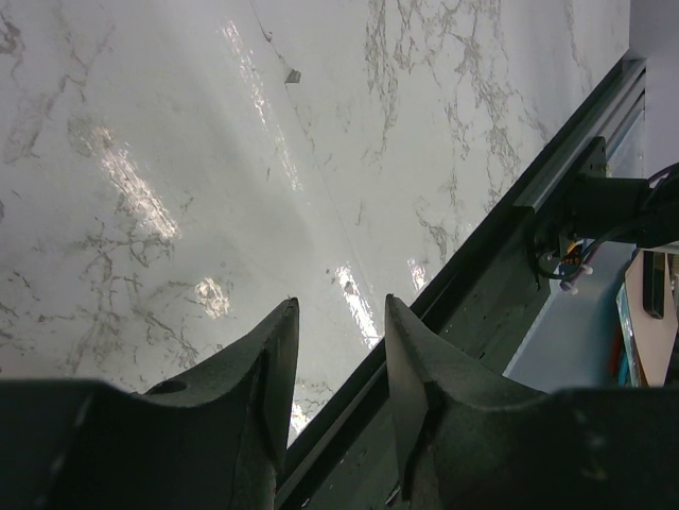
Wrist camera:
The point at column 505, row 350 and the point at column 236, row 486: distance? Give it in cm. About 35.3 cm.
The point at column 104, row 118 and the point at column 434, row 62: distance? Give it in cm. About 18.6 cm.
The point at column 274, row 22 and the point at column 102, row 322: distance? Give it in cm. About 13.2 cm.
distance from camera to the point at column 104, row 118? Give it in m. About 0.132 m.
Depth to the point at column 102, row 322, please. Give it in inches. About 5.6 in.
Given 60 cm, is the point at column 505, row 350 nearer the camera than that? Yes.
